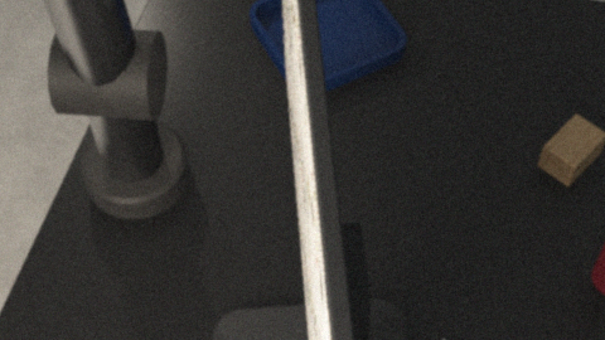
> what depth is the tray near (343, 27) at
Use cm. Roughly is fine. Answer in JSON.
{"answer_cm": 107}
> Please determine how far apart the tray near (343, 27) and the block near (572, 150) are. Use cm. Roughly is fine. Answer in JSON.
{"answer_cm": 29}
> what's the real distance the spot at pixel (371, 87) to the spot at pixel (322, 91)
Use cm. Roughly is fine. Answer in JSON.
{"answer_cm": 62}
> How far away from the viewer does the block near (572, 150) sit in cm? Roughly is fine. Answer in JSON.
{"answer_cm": 93}
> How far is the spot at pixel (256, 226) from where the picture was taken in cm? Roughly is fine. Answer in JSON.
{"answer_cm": 93}
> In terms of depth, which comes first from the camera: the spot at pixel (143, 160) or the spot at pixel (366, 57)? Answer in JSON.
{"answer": "spot at pixel (143, 160)"}
